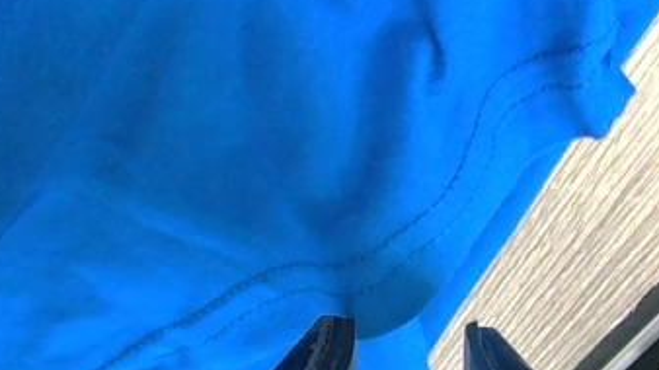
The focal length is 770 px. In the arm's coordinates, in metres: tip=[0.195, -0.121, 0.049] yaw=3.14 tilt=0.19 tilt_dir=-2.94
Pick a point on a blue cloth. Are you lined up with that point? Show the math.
Blue cloth: pixel (192, 61)
Going straight down, the gripper lands at: (390, 258)
Gap right in the picture: about -0.030 m
Gap up in the picture: about 0.051 m
Picture right, in the arm's axes = (cos(yaw), sin(yaw)) = (cos(3.14), sin(3.14)) = (-1.000, 0.002)
Picture up, in the arm's axes = (-sin(yaw), cos(yaw)) = (-0.002, -1.000)
Move = gap right * picture right + gap up * picture up = -0.030 * (-1.000, 0.002) + 0.051 * (-0.002, -1.000) = (0.030, -0.051) m
Target = tip + move = (0.195, -0.121) + (0.030, -0.051) = (0.225, -0.172) m
Distance to move = sqrt(0.030^2 + (-0.051)^2) = 0.059 m
Lined up (within 0.02 m)? 0.059 >= 0.02, so no
